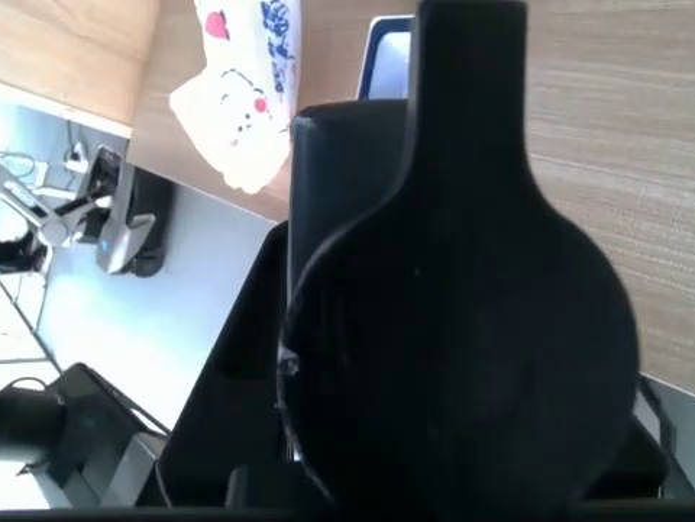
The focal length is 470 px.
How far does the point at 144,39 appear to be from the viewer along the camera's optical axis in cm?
81.4

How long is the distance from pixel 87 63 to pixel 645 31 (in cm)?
79.2

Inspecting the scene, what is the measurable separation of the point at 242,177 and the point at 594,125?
34.4cm

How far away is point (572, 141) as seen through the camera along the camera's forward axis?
373mm

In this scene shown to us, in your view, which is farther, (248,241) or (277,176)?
(248,241)

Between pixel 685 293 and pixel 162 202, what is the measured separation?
1925mm

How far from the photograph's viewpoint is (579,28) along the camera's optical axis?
0.383m

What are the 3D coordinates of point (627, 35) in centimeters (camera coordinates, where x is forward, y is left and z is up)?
(35.9, -21.0, 16.9)

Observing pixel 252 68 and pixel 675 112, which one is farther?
pixel 252 68

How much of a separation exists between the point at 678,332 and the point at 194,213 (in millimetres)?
1878

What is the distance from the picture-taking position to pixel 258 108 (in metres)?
0.485

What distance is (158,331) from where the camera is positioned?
198.9cm

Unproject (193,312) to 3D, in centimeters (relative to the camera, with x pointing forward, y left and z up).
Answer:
(186.1, 60.8, -20.3)

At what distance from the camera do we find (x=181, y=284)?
193.5 cm

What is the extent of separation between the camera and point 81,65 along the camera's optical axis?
77.1 centimetres

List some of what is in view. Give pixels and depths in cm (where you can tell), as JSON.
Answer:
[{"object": "counter", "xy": [682, 187], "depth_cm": 32.3}, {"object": "bag", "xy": [241, 80], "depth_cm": 47.6}, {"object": "box", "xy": [335, 160]}]

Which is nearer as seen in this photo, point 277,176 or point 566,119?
point 566,119

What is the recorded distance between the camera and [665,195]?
328 mm
